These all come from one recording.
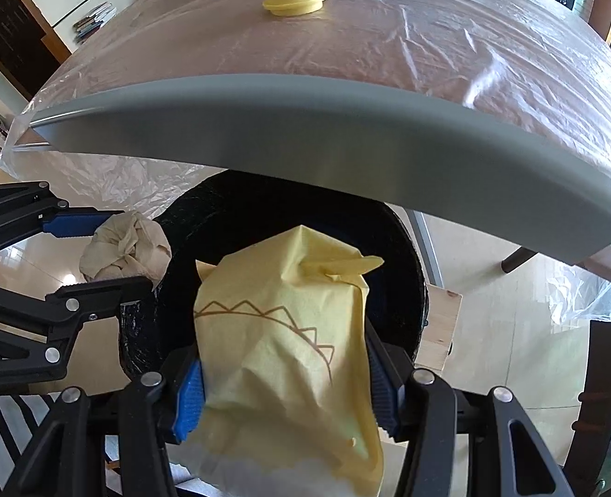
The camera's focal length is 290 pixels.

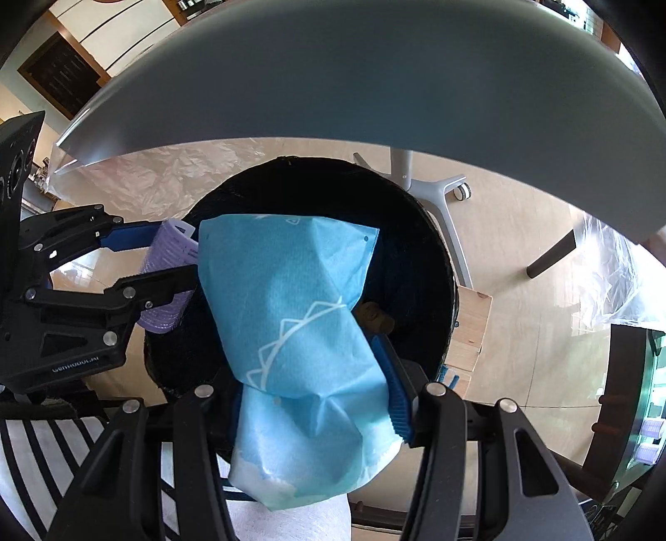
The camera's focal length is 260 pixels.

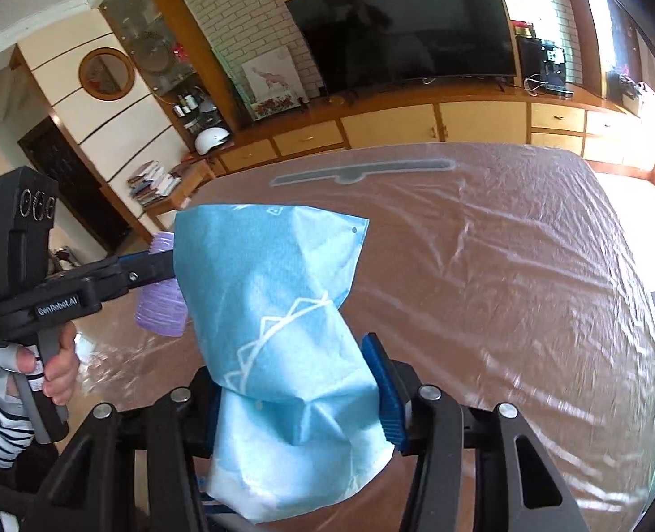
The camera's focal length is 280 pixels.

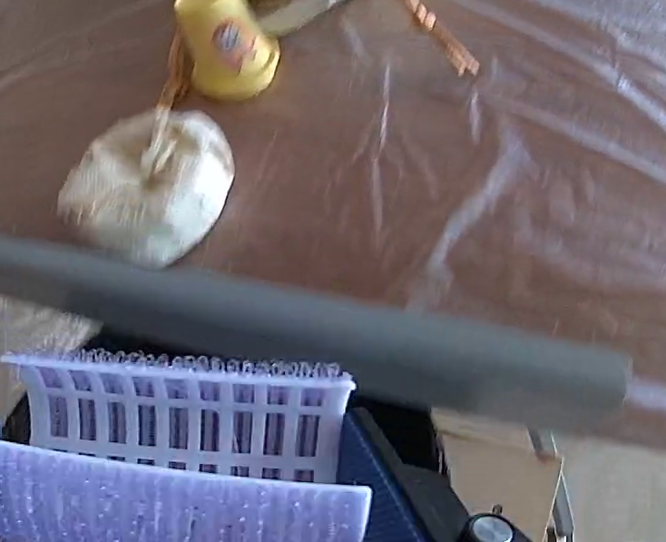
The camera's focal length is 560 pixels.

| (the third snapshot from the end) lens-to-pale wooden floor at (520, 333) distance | 738 mm |
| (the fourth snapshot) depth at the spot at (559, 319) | 156 mm |
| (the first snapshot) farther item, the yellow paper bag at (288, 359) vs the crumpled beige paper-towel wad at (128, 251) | the crumpled beige paper-towel wad |
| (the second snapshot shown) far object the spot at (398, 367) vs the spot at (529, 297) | the spot at (529, 297) |
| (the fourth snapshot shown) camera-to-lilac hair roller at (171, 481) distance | 77 mm |
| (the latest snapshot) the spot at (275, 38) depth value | 241 mm |
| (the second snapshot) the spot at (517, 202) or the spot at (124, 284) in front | the spot at (124, 284) |
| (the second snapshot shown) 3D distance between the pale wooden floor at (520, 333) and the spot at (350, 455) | 1001 mm |
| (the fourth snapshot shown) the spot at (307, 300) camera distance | 148 mm |
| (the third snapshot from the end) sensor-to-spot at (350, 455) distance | 76 mm |
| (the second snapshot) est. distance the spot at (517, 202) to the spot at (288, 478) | 1282 mm |
